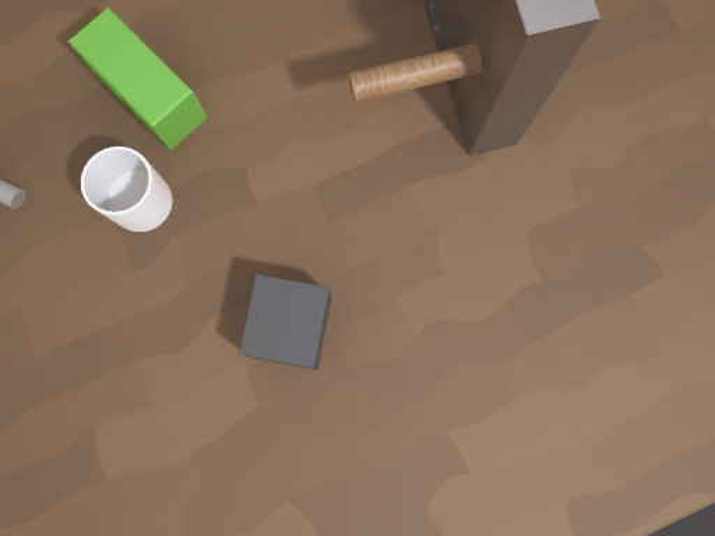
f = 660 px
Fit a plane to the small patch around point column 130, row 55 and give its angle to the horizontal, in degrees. 0 degrees
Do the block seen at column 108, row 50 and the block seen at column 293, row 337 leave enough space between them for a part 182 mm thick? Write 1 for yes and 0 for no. 0
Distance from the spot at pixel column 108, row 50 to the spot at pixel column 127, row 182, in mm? 62 mm
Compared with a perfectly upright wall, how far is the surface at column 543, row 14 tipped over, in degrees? 90 degrees
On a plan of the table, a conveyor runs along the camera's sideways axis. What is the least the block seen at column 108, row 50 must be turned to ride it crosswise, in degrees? 45 degrees
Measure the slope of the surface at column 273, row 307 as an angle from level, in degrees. 0 degrees
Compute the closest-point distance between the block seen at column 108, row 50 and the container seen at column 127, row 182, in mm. 14 mm
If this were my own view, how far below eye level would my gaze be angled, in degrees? 80 degrees
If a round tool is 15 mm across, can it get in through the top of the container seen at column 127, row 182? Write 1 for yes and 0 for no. 1
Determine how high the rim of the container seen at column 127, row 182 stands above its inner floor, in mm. 28 mm
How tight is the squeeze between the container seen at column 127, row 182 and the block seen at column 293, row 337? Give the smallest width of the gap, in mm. 60 mm
